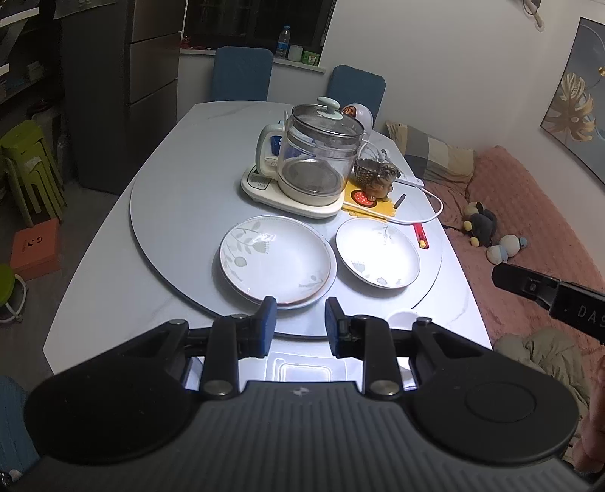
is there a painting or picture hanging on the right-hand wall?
Yes, a dark picture with a pale gold leaf design hangs there.
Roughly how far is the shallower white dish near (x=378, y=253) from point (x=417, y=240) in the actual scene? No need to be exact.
135 mm
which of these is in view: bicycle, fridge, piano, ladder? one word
Fridge
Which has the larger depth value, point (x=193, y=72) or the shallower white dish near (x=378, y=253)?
point (x=193, y=72)
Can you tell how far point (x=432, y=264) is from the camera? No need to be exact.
606 mm
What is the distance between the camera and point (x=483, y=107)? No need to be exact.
1616 mm
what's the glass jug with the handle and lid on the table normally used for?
Boiling water or brewing tea
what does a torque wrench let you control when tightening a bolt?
How much torque is applied
